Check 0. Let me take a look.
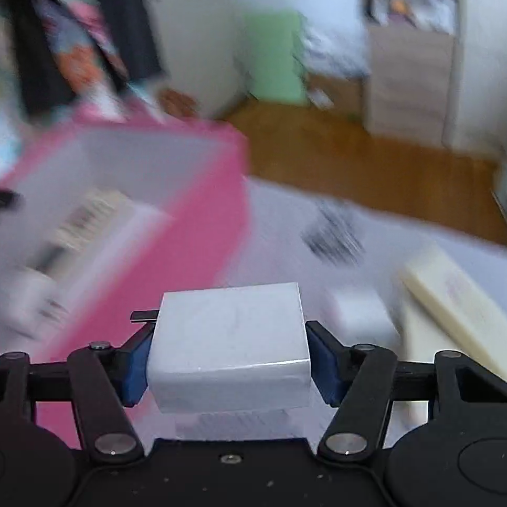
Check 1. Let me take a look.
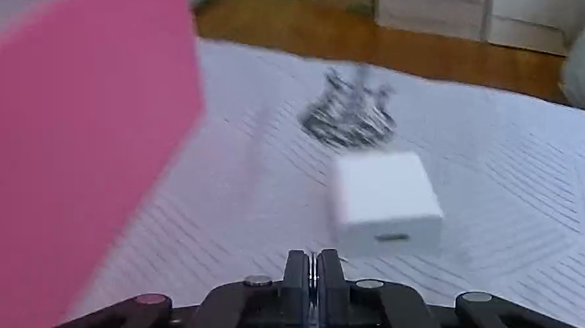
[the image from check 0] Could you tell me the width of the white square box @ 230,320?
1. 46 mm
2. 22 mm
1
